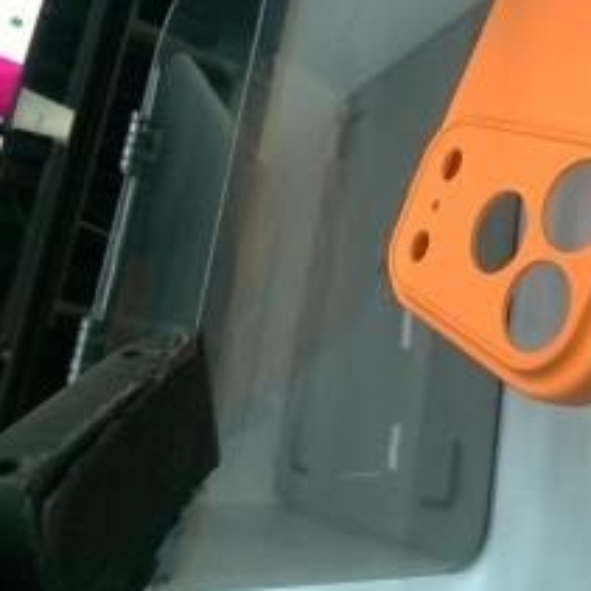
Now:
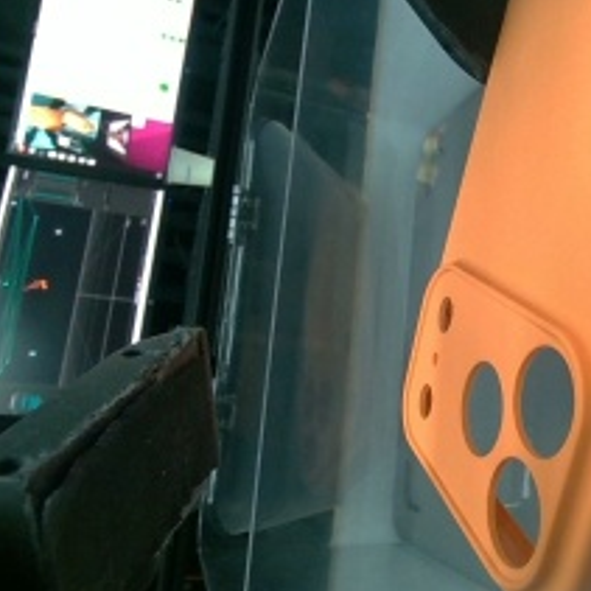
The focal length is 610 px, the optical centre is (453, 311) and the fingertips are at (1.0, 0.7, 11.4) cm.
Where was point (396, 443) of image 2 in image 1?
[283, 404]
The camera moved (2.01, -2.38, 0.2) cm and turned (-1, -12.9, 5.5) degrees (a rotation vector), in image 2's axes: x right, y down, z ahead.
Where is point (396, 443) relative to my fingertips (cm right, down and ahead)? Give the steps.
In image 1: (283, 404)
Lens distortion: small
Without the rotation = (283, 404) rotated by (1, 12.9, -5.5) degrees = (433, 399)
Disparity in y = 399 − 443 = -44 px
Pixels from centre = 399 − 311 = 88 px
Depth = (focal length × move down − pixels from centre × move ahead) / disparity = (610 × (-2.38) − 88 × 0.2) / (-44) = (-1451.8 − 17.6) / (-44) = -1469.4 / (-44) = 33.4 cm
Right of the camera = (x − centre x) × depth / focal length = (396 − 453) × 33.4 / 610 = -3.1 cm
Down from the camera = (y − centre y) × depth / focal length = (443 − 311) × 33.4 / 610 = 7.2 cm
From the fingertips = (right, down, depth) − fingertips = (-3.1, 7.2, 33.4) − (1.0, 0.7, 11.4) = (-4.1, 6.5, 22.0) cm
Would closing now pinch that exact spot? no
